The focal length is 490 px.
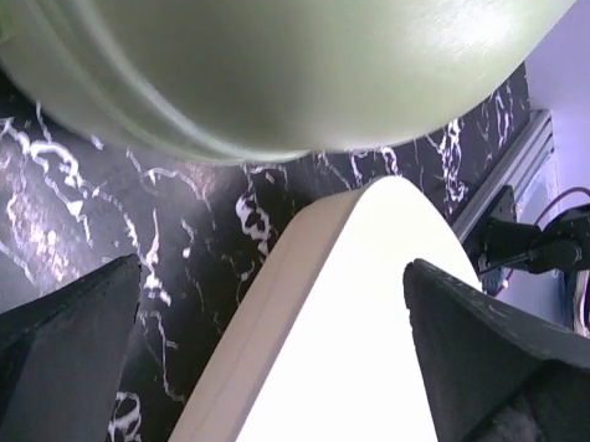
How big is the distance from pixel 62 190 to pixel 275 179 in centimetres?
16.4

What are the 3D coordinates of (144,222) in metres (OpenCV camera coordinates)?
(-0.095, 0.001, 0.302)

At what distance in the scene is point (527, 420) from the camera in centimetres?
8.0

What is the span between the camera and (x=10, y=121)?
0.240 meters

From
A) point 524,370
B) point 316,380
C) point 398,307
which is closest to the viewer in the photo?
point 524,370

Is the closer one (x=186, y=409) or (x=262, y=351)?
(x=262, y=351)

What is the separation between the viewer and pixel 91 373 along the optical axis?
0.361 feet

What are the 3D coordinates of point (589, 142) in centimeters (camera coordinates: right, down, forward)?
(50.3, -13.5, 83.8)

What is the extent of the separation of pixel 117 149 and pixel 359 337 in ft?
0.980

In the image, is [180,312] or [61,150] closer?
[61,150]

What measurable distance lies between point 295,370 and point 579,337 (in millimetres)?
342

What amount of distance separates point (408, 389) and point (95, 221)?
0.389m

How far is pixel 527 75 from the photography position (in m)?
0.823

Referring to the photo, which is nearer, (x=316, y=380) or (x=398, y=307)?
(x=316, y=380)

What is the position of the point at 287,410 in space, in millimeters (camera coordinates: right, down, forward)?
(-7, 159, 411)

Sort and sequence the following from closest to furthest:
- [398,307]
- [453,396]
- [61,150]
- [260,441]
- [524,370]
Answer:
1. [524,370]
2. [453,396]
3. [61,150]
4. [260,441]
5. [398,307]

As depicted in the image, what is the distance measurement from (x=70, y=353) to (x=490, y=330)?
8.3cm

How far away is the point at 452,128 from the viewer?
1.926ft

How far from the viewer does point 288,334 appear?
29.1 cm

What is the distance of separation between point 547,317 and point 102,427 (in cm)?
96.4

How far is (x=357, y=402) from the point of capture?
1.590 ft

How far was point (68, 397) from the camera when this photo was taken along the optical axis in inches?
3.88

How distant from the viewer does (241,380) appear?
11.74 inches
